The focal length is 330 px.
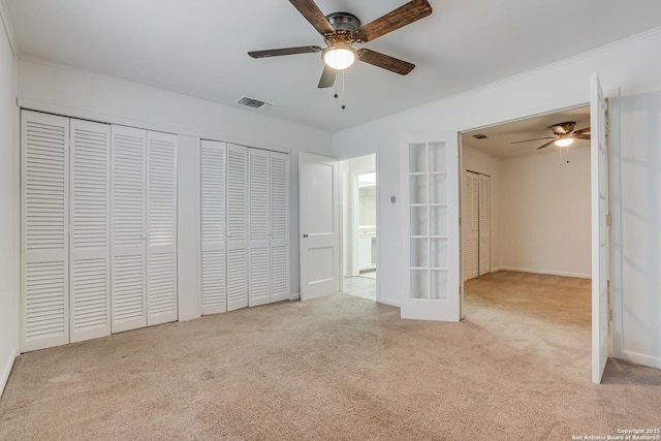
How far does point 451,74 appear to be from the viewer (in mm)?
3205

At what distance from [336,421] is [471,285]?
4.49m

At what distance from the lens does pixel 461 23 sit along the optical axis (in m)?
2.36

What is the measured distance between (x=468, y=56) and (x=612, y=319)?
2514 mm

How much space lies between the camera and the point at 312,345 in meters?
2.97

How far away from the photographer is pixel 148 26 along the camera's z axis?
2375mm

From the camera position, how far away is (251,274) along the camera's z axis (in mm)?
4297

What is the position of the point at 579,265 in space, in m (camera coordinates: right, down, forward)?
(4.75, 0.87, 6.23)

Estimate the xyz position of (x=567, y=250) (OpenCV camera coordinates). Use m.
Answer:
(4.63, 0.59, 6.39)

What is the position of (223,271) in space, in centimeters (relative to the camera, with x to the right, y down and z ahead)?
(-132, 63, 404)

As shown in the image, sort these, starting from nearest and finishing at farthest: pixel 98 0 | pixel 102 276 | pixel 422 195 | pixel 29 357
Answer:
pixel 98 0 < pixel 29 357 < pixel 102 276 < pixel 422 195

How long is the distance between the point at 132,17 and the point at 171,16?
0.91 feet

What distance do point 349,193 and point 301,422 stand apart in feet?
16.6

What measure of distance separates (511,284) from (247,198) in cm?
464

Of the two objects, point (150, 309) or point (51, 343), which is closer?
point (51, 343)

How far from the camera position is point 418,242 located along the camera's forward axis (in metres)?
3.87

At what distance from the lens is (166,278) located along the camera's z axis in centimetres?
362

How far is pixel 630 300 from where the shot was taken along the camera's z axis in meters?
2.61

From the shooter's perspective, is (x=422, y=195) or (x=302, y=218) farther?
(x=302, y=218)

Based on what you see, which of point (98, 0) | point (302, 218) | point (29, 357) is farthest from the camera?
point (302, 218)

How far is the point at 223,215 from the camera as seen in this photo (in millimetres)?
4039

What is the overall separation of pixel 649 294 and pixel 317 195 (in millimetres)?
3639

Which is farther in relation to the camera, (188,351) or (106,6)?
(188,351)
